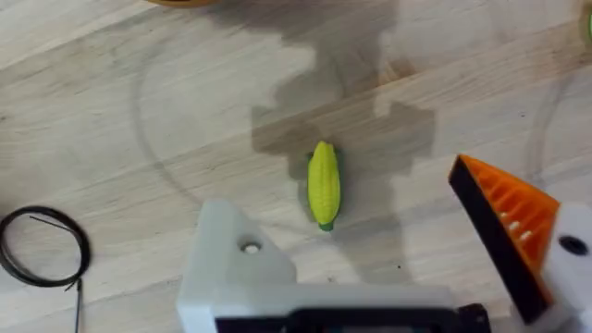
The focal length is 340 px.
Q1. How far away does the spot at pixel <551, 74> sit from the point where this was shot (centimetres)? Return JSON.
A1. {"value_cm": 33.5}

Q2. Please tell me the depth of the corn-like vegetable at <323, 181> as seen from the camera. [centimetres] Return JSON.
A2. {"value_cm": 33.7}

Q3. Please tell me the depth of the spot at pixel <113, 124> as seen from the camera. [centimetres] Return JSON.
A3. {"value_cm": 35.7}

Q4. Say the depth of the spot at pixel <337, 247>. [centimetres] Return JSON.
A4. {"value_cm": 37.7}

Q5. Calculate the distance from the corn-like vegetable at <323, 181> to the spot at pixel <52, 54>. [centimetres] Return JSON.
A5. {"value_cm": 31.0}

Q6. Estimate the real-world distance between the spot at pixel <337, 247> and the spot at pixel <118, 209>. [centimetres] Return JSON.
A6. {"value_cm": 24.7}

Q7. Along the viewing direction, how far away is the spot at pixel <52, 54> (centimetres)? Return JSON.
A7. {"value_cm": 35.0}

